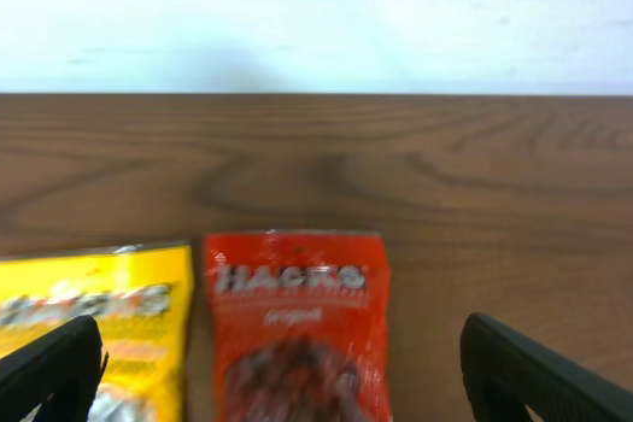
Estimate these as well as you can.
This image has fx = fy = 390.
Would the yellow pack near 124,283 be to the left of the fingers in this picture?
yes

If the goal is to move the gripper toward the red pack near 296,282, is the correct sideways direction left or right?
right

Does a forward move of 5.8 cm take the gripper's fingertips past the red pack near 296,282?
no

